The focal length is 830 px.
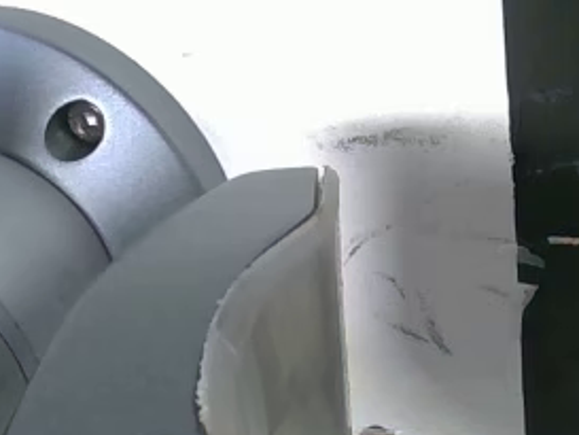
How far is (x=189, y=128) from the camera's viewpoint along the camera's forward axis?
7.35 inches

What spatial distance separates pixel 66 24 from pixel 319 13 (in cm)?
5.8

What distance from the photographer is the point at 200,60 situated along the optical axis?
0.180 meters

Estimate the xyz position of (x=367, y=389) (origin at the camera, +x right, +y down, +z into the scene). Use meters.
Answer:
(0.021, 0.045, 0.215)

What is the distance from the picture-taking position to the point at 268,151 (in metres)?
0.186

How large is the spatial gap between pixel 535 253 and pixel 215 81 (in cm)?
7.9

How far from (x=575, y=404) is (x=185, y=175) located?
108 millimetres

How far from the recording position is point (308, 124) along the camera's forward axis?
179 millimetres

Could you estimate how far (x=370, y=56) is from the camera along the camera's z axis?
0.167m

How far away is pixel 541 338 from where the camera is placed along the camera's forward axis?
189 millimetres

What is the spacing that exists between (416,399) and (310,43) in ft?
0.317

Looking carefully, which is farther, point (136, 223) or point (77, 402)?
point (136, 223)

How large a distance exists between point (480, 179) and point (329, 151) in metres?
0.033

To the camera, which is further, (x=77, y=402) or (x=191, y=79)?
(x=191, y=79)

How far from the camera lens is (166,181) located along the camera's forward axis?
184 mm

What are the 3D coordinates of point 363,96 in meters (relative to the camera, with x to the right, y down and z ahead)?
(0.016, -0.025, 0.172)

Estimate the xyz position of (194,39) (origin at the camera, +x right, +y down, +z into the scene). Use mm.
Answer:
(-20, -37, 178)

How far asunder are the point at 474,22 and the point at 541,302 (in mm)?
66

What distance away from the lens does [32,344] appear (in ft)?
0.537

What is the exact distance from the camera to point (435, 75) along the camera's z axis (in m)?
0.164
